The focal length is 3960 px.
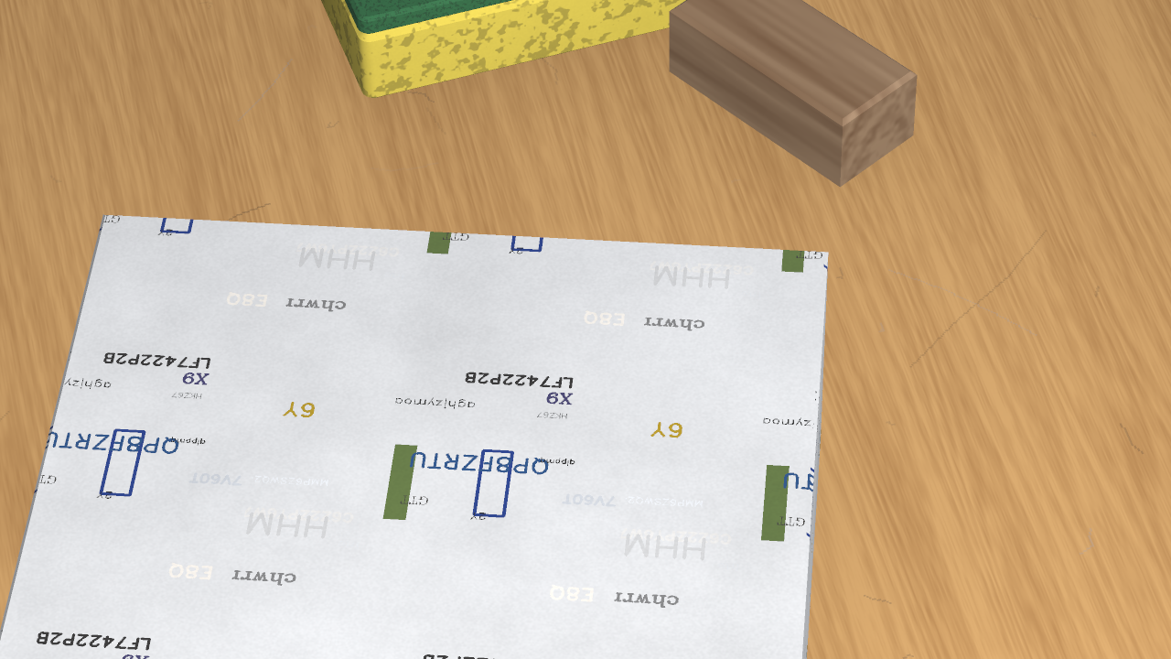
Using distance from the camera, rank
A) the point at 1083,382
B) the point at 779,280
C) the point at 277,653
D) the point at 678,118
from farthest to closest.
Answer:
1. the point at 678,118
2. the point at 1083,382
3. the point at 779,280
4. the point at 277,653

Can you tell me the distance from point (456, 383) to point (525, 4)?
0.186 meters

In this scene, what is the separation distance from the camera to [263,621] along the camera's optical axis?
84.2 cm

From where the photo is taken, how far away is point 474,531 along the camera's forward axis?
2.819ft

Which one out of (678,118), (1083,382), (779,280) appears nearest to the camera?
(779,280)

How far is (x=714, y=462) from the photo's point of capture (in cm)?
87.2

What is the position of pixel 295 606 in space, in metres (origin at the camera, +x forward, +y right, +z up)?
(0.845, -0.062, -0.059)

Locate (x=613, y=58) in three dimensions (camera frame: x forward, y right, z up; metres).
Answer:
(1.065, 0.008, 0.073)

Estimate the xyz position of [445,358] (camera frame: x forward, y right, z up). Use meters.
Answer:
(0.896, -0.032, -0.007)

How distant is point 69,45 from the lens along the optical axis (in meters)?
1.072

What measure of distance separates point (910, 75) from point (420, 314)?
0.593 ft

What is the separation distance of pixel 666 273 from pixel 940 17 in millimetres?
192

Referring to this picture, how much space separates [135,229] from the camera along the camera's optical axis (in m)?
0.926

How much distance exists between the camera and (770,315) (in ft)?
2.965

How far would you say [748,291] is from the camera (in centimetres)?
90.9

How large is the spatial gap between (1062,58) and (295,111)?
20.6 centimetres

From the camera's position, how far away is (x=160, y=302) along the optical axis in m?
0.909

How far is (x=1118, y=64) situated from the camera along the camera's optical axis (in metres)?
1.060

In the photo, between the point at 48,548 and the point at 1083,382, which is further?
the point at 1083,382

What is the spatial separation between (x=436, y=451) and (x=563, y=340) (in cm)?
4.4

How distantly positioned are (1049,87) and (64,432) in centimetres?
30.8
